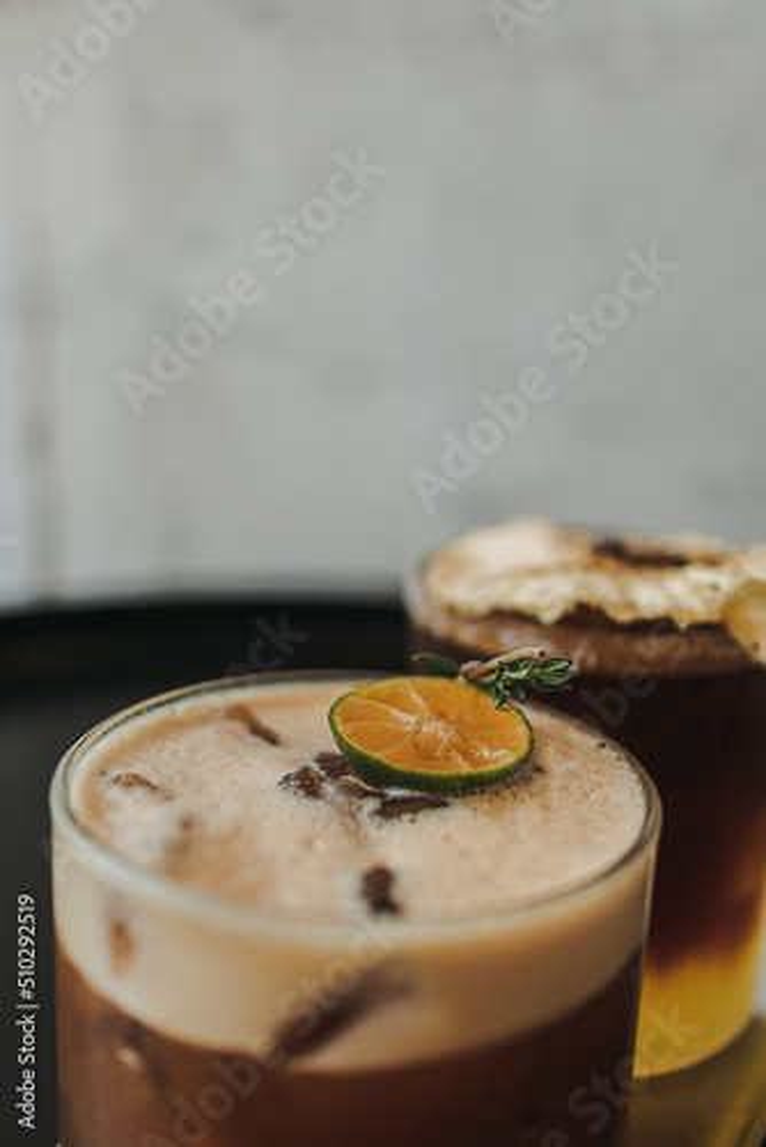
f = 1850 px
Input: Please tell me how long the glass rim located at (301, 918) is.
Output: around 79 millimetres
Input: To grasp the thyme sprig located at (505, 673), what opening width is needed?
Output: around 9 millimetres
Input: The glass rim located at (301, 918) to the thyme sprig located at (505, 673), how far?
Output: around 72 millimetres
